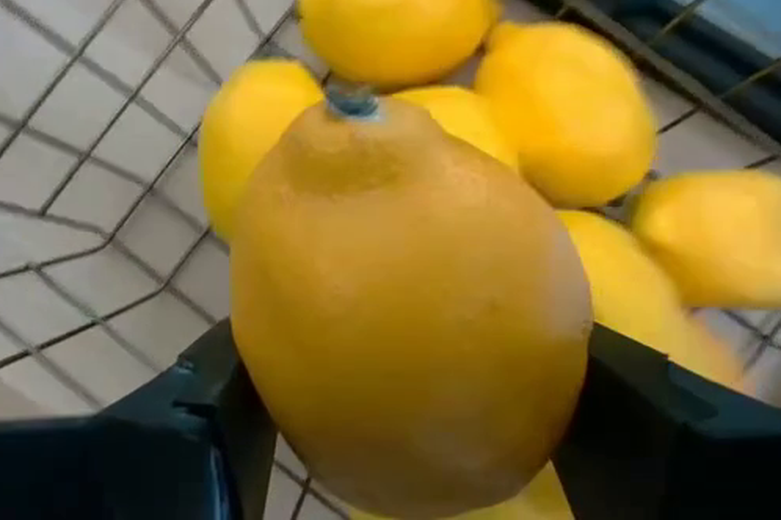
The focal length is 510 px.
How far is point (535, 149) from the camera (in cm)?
15.7
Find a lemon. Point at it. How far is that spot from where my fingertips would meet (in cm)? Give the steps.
Where the fingertips would meet: at (403, 324), depth ≈ 10.9 cm
Lemon: at (268, 91), depth ≈ 16.3 cm
Ahead = object depth - fingertip depth = 16.3 - 10.9 = 5.4 cm
Right of the fingertips ≈ -3.8 cm
Down from the fingertips ≈ -6.5 cm
Total distance = √(ahead² + right² + down²) = √(5.4² + (-3.8)² + (-6.5)²) = 9.3 cm
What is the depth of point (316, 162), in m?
0.070
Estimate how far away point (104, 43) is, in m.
0.209
